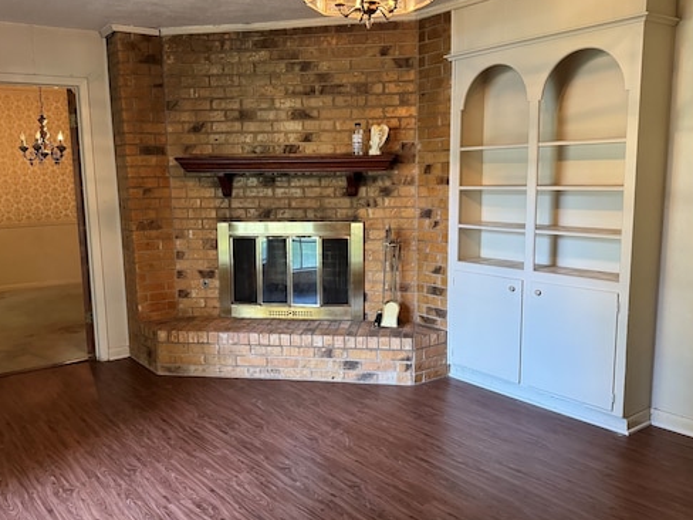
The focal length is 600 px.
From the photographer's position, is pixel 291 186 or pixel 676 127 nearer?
pixel 676 127

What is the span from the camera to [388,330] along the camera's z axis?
4.19 metres

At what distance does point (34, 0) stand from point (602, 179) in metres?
3.46

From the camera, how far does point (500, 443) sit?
3204 mm

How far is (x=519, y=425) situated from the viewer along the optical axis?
3440mm

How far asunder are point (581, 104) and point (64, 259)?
673 centimetres

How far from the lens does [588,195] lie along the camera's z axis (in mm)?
3627

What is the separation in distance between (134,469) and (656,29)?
3.36m

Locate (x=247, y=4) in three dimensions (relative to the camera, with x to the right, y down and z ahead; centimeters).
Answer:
(-62, -158, 376)

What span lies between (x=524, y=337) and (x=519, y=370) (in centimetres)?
22

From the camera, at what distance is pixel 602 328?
334 centimetres

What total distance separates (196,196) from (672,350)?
3235 mm

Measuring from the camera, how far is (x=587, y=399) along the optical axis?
11.3ft

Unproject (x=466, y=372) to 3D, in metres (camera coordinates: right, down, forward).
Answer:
(0.81, 0.77, 4.14)

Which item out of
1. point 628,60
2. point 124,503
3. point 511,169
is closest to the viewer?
point 124,503

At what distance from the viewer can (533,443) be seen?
320cm

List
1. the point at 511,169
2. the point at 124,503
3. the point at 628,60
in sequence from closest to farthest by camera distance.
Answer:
the point at 124,503 → the point at 628,60 → the point at 511,169

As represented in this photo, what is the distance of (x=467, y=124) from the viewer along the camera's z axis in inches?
158

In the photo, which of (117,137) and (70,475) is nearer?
(70,475)

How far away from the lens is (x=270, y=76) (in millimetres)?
4302

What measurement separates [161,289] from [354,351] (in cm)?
157

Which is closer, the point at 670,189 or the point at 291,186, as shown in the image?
the point at 670,189

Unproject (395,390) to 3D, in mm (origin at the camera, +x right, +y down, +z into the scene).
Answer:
(317, 851, 3963)
